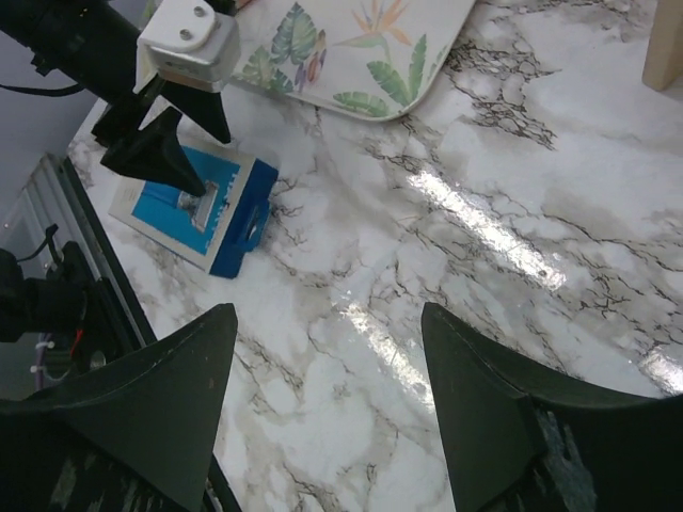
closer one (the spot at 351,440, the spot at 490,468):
spot at 490,468
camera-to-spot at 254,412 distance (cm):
36.6
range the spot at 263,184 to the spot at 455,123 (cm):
17.8
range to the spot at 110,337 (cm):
47.7
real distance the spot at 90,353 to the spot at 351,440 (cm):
35.4
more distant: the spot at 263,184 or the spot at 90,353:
spot at 90,353
